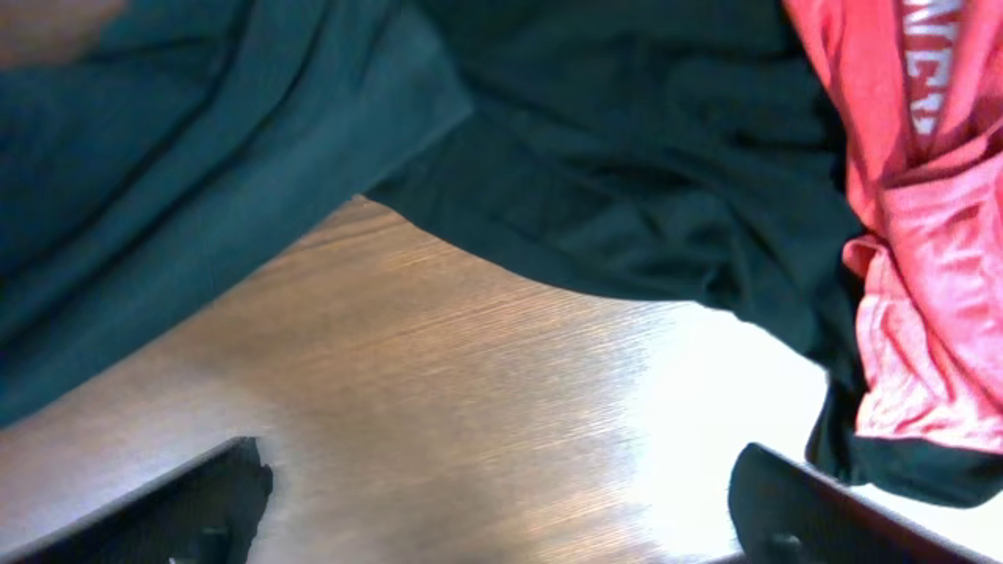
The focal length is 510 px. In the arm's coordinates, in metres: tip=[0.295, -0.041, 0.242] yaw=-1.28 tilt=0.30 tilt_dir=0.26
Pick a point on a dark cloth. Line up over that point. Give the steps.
Dark cloth: at (190, 143)
Where the gripper would land: (495, 285)
Error right in the image ≈ -0.197 m
Error up in the image ≈ 0.094 m
Image right, in the arm's axes = (cos(yaw), sin(yaw)) = (cos(-1.28), sin(-1.28)) = (0.287, -0.958)
Image up, in the arm's axes = (-sin(yaw), cos(yaw)) = (0.958, 0.287)
Move = error right * image right + error up * image up = -0.197 * (0.287, -0.958) + 0.094 * (0.958, 0.287) = (0.034, 0.216) m
New position = tip + move = (0.295, -0.041) + (0.034, 0.216) = (0.329, 0.175) m
Distance to move = sqrt(0.034^2 + 0.216^2) = 0.219 m
Already lined up (within 0.02 m)? 0.219 >= 0.02, so no
